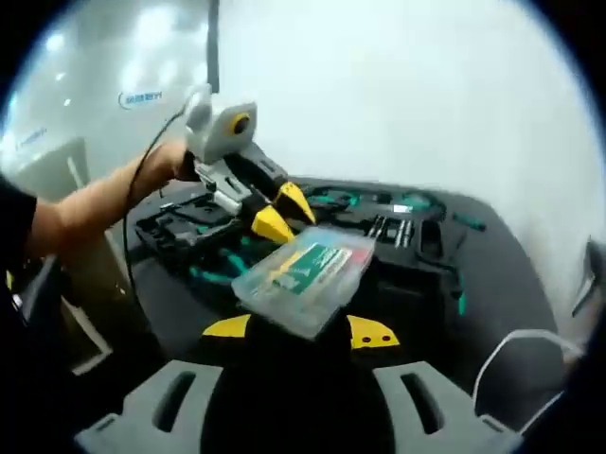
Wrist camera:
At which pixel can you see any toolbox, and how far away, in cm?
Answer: (x=417, y=248), 19.6cm
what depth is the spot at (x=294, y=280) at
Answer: The depth is 13.5cm.
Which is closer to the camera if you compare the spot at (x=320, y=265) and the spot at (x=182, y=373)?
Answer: Closer: the spot at (x=182, y=373)
